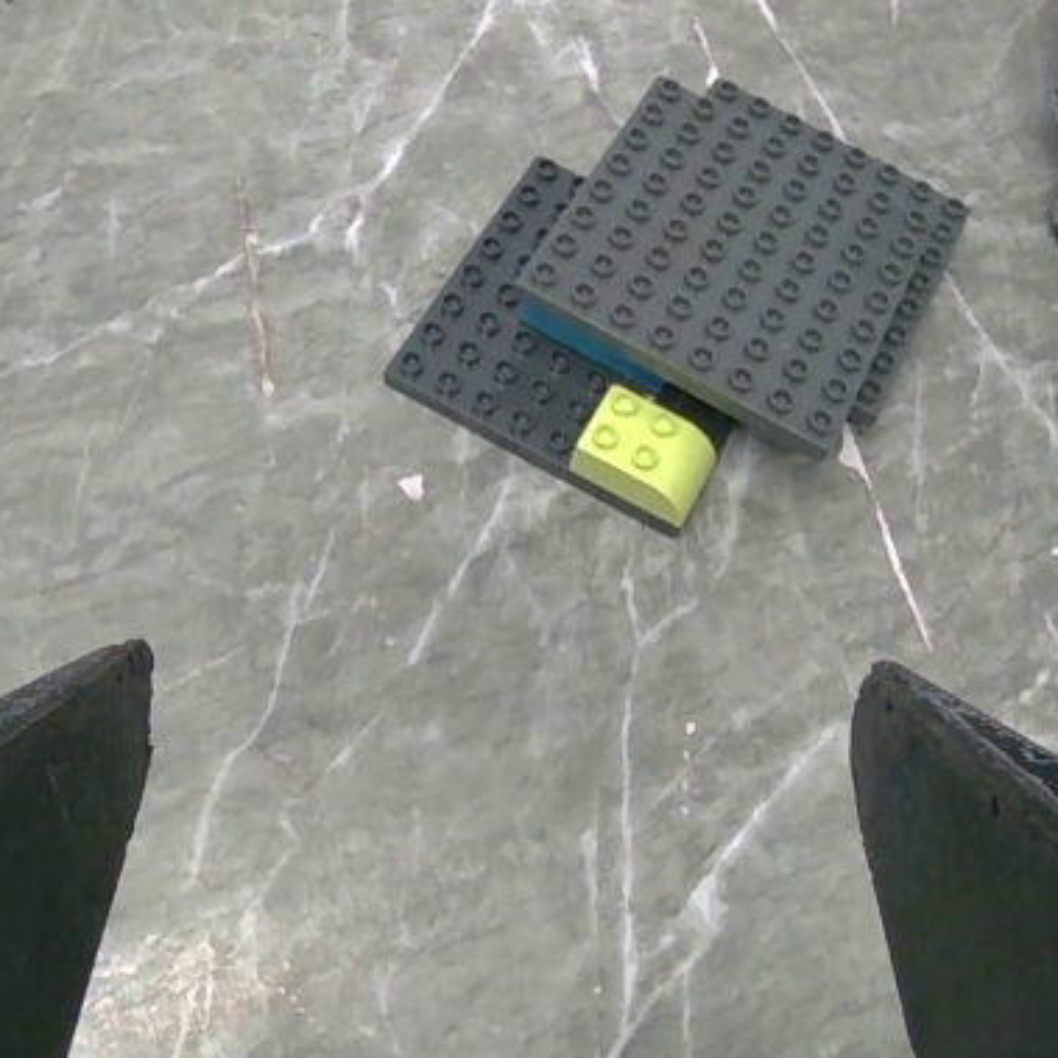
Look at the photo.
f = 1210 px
For this image, determine the depth of the yellow-green brick at <646, 456>. (Unit: centimetres)
Answer: 44.0 centimeters
Let's figure out how wide the yellow-green brick at <646, 456> is. (Unit: centimetres)
Answer: 4.9 centimeters
How far is it from the yellow-green brick at <646, 456> over to the studded grey plates at <735, 280>? (Unit: centimetres)
Answer: 7.7 centimeters
the depth at the studded grey plates at <735, 280>? (Unit: centimetres)
Answer: 45.4 centimeters
